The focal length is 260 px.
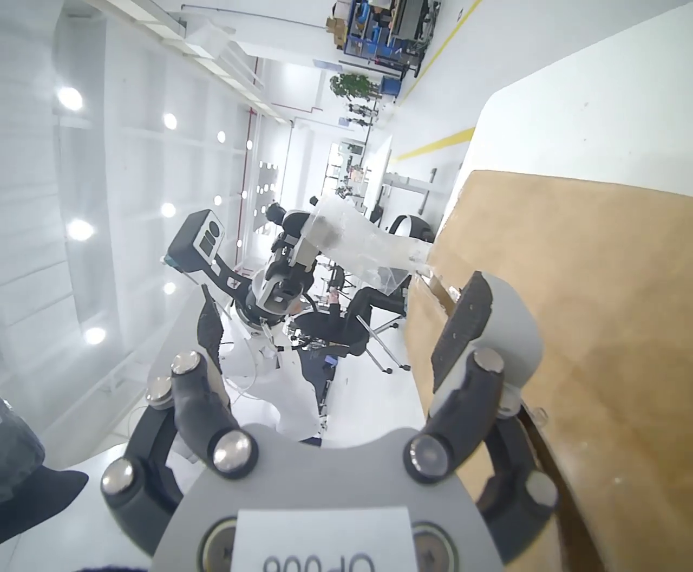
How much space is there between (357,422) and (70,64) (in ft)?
18.41

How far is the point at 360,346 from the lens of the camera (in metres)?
2.25

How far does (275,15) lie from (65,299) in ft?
18.64

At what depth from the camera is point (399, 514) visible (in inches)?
1.77

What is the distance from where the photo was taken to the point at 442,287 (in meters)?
0.27

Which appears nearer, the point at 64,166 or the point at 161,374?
the point at 161,374

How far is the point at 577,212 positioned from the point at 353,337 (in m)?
2.13

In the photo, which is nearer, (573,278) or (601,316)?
(601,316)

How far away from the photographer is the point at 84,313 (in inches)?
148.28

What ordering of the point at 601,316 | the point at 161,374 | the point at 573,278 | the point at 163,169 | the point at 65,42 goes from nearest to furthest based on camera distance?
the point at 161,374 → the point at 601,316 → the point at 573,278 → the point at 65,42 → the point at 163,169

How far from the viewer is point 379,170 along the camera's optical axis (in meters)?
2.19

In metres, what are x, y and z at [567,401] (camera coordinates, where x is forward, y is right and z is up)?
(0.111, 0.109, -0.057)

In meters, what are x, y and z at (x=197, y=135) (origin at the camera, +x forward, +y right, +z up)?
(5.047, -2.666, 2.857)

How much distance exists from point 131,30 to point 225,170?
117.23 inches

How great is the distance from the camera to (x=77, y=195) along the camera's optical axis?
10.819ft

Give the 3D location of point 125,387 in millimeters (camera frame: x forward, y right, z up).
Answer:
(4603, -3754, -1966)

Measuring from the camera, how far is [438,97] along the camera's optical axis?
301.0 centimetres

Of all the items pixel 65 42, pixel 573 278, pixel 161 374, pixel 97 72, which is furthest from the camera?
pixel 97 72

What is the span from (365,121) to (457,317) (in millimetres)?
7399

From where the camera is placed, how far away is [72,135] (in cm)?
305.5

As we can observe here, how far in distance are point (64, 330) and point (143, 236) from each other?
1.80 metres

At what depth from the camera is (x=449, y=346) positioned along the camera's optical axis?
8.6 cm

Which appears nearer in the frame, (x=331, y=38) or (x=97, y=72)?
(x=97, y=72)
